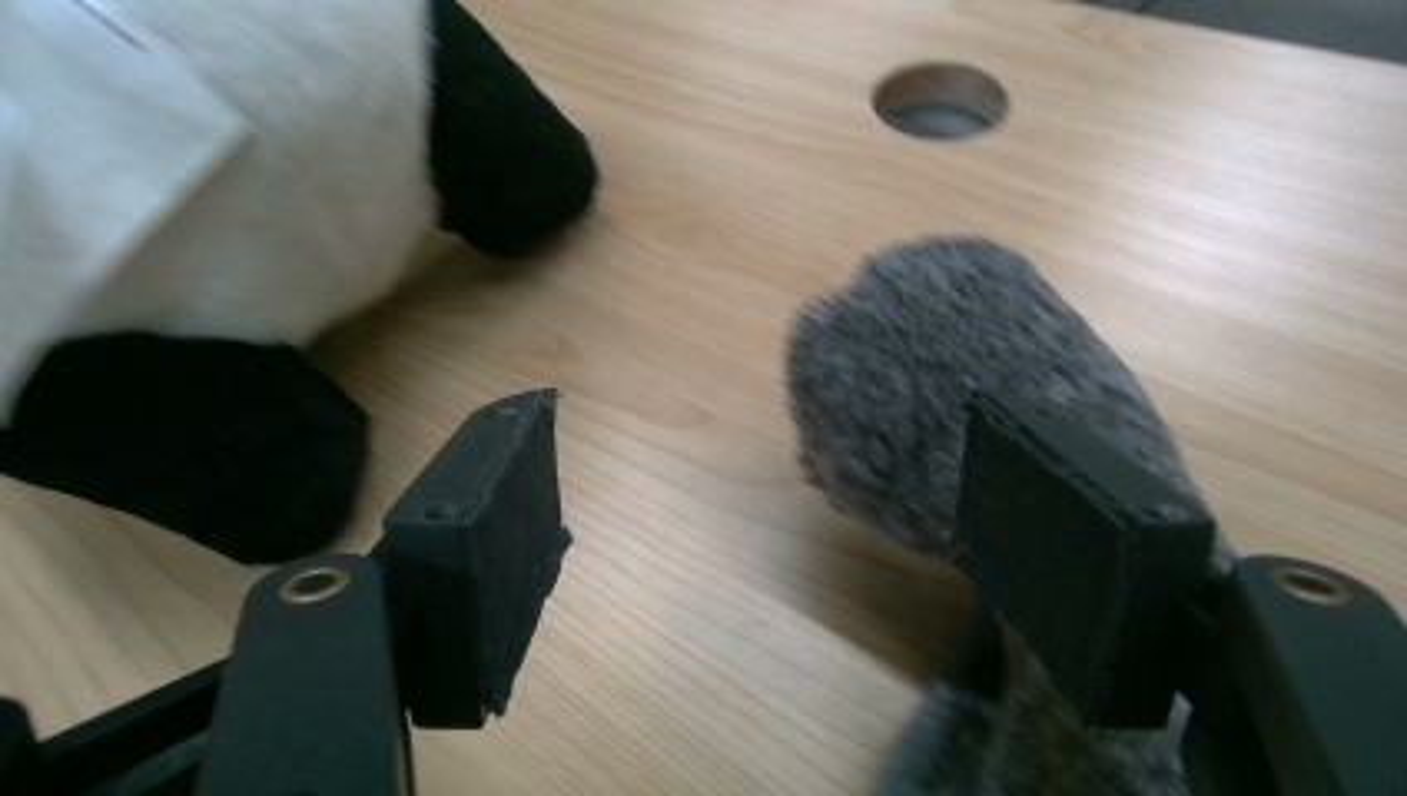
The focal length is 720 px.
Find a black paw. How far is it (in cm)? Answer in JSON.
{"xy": [194, 432], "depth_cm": 15.9}
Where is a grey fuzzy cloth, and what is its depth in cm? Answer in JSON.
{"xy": [950, 323], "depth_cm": 11.9}
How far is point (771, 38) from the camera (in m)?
0.30
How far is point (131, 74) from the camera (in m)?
0.12
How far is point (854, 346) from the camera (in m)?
0.13
